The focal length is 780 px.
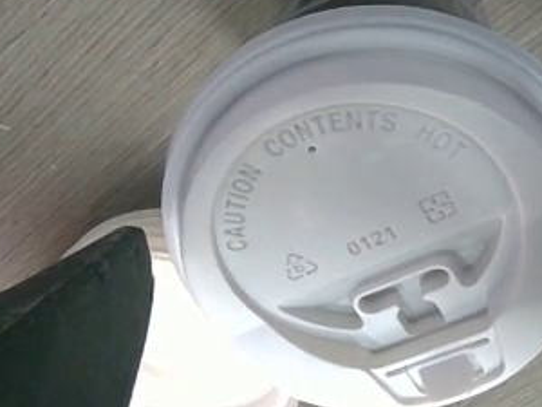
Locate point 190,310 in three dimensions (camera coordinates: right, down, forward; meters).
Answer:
(-0.023, 0.032, 0.244)

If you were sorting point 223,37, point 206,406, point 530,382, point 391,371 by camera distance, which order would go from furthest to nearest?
point 530,382 → point 206,406 → point 223,37 → point 391,371

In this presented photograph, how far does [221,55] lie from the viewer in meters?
0.246

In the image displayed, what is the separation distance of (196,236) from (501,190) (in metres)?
0.056

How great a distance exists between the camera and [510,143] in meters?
0.128

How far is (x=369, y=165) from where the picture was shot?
5.30 inches

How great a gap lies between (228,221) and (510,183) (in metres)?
0.051

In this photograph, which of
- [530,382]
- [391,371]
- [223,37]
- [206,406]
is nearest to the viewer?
[391,371]

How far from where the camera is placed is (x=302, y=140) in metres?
0.134

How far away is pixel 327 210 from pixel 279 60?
0.028 m

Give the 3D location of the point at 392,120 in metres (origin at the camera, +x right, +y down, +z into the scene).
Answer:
(0.021, -0.014, 0.129)

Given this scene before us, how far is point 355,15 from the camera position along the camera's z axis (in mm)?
132

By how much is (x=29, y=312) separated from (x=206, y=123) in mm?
50

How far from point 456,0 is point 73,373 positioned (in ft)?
0.511

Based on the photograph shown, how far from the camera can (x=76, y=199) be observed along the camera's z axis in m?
0.284

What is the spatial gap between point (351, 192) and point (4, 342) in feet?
0.208

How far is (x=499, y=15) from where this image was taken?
8.91 inches

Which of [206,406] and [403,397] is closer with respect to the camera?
[403,397]

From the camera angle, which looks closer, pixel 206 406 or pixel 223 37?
pixel 223 37

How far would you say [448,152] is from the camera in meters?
0.131

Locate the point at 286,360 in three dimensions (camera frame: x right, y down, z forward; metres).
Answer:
(0.004, 0.032, 0.161)

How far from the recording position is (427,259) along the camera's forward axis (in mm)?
144
